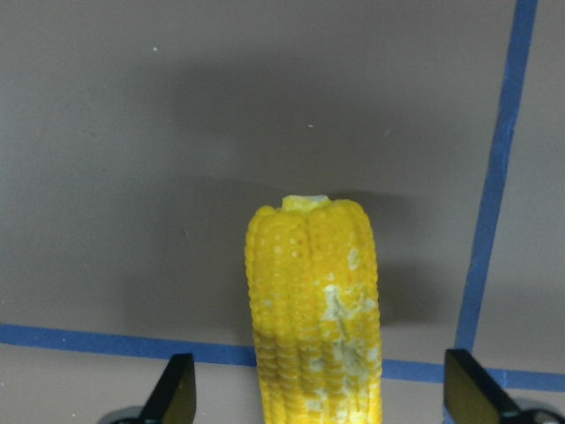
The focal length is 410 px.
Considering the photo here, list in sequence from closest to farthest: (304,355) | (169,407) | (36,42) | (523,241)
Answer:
(169,407)
(304,355)
(36,42)
(523,241)

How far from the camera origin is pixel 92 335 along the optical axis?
0.189 meters

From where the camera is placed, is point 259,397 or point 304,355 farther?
point 259,397

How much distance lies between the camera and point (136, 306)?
189 millimetres

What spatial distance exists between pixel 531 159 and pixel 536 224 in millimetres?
31

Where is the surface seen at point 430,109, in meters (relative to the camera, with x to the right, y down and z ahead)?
(0.065, -0.046, 0.182)

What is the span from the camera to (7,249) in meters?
0.183

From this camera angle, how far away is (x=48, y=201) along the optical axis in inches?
7.12

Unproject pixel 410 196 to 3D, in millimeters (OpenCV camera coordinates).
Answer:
(57, -8, 187)

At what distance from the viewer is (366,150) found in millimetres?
184

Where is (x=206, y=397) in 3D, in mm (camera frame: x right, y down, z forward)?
(-38, 88, 197)

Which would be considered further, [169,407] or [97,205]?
[97,205]

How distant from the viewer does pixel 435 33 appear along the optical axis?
0.178 metres

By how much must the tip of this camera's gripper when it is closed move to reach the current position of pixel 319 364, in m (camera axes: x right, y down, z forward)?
(0.000, -0.003, -0.012)

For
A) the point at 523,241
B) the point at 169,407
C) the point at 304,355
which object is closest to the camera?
the point at 169,407

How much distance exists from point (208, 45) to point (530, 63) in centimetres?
14.2

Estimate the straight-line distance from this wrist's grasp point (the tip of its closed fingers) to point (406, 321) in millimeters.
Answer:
58

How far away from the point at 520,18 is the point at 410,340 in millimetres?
154

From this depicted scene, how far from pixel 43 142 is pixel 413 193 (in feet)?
0.541

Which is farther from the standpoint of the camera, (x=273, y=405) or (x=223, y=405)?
(x=223, y=405)

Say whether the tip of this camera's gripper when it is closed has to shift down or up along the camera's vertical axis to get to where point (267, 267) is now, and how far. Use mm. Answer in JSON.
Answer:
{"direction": "up", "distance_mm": 38}

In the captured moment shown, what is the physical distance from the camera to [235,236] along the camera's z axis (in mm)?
186

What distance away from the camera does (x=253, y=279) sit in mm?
155

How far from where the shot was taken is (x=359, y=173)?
18.5 centimetres

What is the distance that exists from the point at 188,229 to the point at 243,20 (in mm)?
93

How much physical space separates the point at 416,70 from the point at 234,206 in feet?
0.329

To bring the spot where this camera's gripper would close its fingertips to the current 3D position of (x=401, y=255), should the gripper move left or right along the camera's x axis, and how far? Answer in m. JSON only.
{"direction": "right", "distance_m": 0.042}
